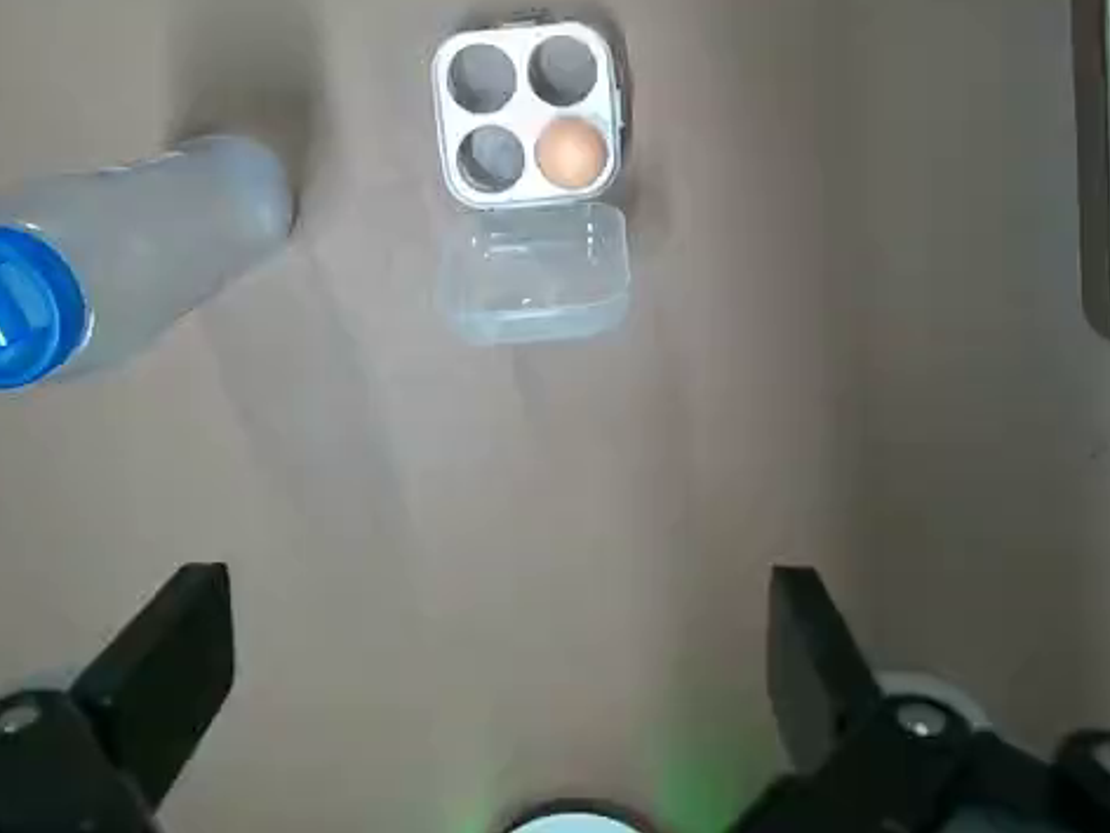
How far should the jaws open to grab the brown egg at [574, 147]?
=> 39 mm
How far should the jaws open to grab the small egg box?
=> 105 mm
What's the depth of the small egg box in this frame?
=> 531 mm
